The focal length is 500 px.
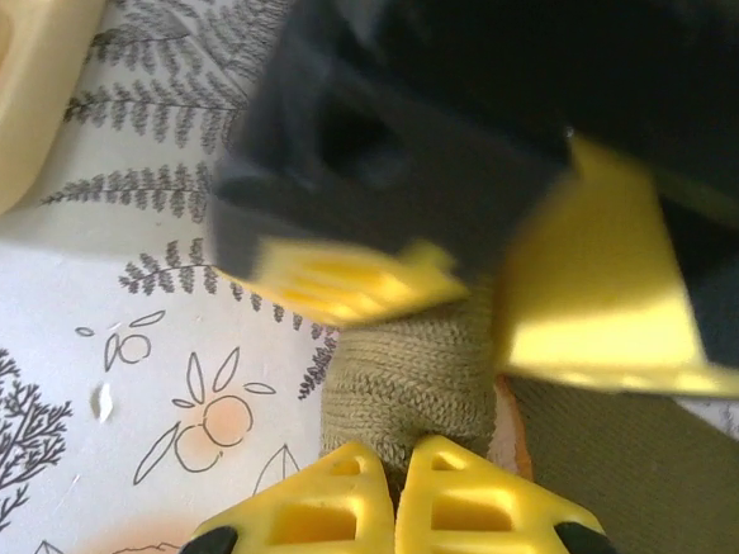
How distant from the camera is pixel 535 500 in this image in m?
0.07

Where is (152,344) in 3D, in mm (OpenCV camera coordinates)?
(-46, 14, 106)

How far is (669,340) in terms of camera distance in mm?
63

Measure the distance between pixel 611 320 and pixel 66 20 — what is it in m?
0.11

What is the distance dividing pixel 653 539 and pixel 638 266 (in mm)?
116

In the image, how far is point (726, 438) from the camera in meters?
0.16

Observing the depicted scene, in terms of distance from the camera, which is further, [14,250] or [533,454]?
[533,454]

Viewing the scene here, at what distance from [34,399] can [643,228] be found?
0.364ft

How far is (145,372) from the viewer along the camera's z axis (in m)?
0.10

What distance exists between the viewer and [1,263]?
3.89 inches

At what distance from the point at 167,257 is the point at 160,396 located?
0.03 m

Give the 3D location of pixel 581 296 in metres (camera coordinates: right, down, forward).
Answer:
(0.034, 0.003, 0.079)

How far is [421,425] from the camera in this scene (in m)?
0.09

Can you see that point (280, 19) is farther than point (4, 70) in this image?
Yes

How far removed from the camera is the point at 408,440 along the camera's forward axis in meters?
0.09

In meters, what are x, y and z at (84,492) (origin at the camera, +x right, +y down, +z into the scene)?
(-0.055, 0.041, 0.096)

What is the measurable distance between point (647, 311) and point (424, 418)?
41 millimetres

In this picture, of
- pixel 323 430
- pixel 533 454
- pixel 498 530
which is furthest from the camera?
pixel 533 454

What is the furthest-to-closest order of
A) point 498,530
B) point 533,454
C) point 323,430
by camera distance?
1. point 533,454
2. point 323,430
3. point 498,530

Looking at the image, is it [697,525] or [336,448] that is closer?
[336,448]

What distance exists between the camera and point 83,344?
0.10 meters

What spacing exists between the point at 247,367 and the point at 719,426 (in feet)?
0.54

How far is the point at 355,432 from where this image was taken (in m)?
0.09
